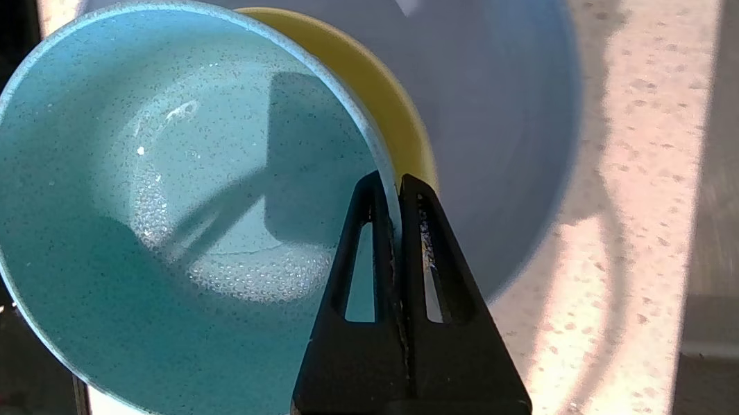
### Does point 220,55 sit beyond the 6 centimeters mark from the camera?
Yes

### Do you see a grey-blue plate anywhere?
Yes

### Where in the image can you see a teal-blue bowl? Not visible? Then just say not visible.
163,215

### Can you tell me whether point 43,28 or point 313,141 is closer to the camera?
Point 313,141

